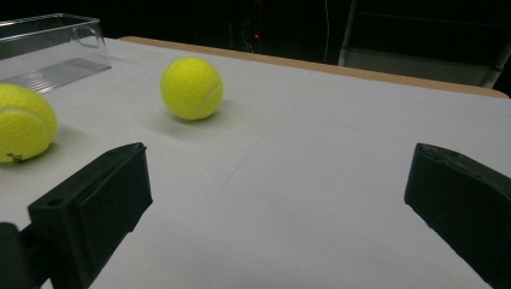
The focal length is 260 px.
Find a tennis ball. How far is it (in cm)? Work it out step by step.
Location: (27, 113)
Opposite edges: (28, 89), (28, 158)
Size in the image = 158 − 89 = 69 px
Real size ≈ 5.8 cm
Distance from the camera = focal length × real size ÷ size in the image = 260 × 5.8 ÷ 69 = 21.9 cm
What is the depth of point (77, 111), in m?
0.307
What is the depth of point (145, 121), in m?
0.290
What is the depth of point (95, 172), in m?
0.064
